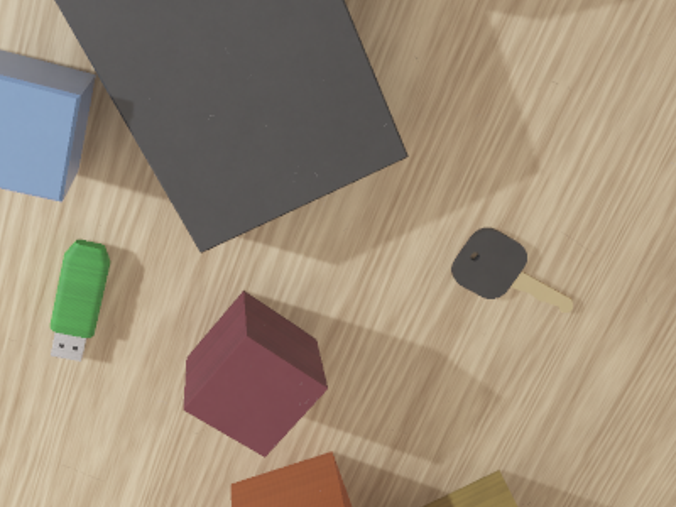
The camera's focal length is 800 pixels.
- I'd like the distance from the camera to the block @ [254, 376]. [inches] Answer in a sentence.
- The distance between the lens and the block @ [254, 376] is 11.7 inches.
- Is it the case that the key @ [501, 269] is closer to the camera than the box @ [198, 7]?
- No
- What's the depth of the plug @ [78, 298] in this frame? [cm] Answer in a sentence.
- The estimated depth of the plug @ [78, 298] from the camera is 30.9 centimeters.
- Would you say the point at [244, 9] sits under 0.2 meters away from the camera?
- No
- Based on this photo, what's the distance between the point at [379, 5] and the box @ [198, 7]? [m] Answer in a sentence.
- The straight-line distance between the point at [379, 5] and the box @ [198, 7] is 0.069 meters.
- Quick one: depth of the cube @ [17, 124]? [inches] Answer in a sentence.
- From the lens, the cube @ [17, 124] is about 10.0 inches away.
